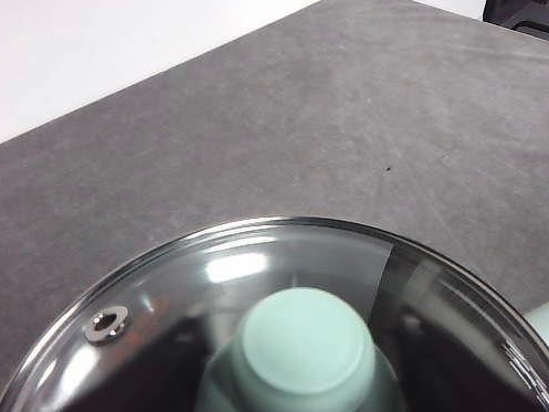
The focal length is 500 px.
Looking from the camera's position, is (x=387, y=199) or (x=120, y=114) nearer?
(x=387, y=199)

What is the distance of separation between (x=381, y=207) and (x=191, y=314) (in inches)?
10.80

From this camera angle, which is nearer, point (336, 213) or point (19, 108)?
point (336, 213)

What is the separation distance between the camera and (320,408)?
0.300 ft

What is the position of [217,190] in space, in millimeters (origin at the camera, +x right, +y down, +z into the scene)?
(-48, -13, 423)

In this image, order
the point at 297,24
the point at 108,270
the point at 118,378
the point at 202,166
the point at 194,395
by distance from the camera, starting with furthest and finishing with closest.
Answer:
the point at 297,24, the point at 202,166, the point at 108,270, the point at 194,395, the point at 118,378

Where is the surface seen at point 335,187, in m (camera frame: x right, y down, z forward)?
(0.052, -0.016, 0.425)

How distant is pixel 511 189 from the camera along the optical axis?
42.2cm

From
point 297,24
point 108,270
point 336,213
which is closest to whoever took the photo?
point 108,270

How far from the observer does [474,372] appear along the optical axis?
86mm

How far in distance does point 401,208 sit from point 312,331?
12.62 inches

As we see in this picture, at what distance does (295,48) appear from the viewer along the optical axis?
61.5 cm

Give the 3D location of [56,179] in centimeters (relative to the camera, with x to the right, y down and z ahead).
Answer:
(-18.3, -2.2, 43.4)

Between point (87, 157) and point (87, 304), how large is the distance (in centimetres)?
32.9

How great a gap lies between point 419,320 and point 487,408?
0.284 feet

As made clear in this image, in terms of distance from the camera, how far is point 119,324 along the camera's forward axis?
0.495 feet

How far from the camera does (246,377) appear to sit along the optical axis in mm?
95

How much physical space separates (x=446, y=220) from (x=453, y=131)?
0.13m

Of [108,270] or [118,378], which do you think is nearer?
[118,378]

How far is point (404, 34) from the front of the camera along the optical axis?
0.65m

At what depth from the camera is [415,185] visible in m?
0.43

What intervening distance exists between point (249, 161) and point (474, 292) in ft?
1.03

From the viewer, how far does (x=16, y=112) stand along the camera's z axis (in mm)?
473
